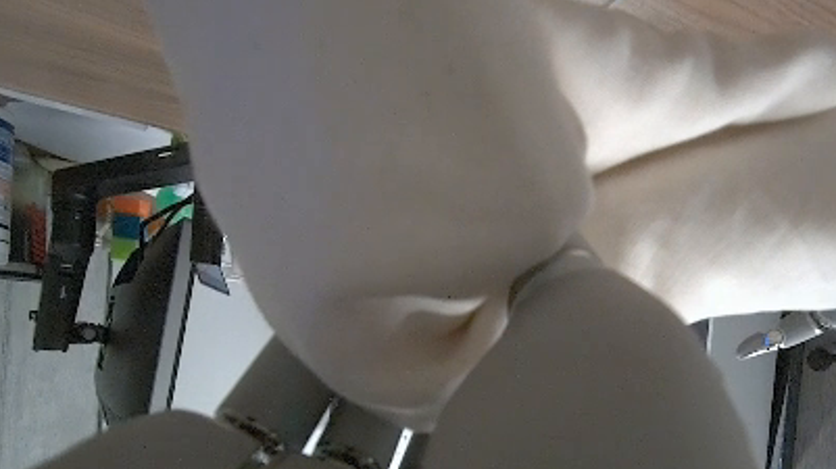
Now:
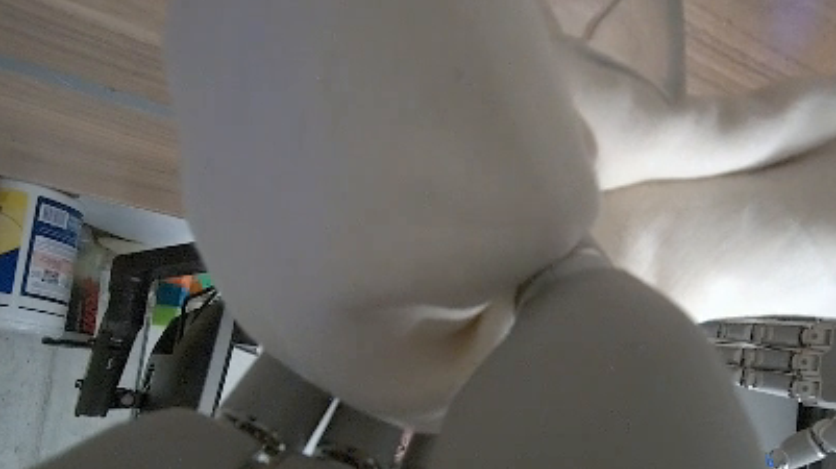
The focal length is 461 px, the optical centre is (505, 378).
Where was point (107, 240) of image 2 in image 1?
[45, 159]
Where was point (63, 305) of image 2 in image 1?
[3, 229]
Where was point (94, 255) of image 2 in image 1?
[34, 177]
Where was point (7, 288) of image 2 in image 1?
out of view
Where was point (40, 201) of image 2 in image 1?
out of view
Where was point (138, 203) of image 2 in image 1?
[67, 97]
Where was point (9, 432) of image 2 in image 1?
out of view
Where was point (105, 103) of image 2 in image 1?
out of view
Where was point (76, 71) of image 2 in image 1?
out of view
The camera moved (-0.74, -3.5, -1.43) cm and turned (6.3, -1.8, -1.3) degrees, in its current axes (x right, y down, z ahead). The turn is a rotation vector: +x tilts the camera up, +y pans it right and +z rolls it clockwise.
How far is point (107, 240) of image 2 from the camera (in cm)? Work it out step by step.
Same point in image 1: (45, 159)
Lens distortion: small, but non-square pixels can throw off triangulation
Depth by eye ≈ 92.9 cm
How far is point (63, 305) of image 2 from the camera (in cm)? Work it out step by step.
Same point in image 1: (3, 229)
Lens distortion: small, but non-square pixels can throw off triangulation
Depth by eye ≈ 74.9 cm
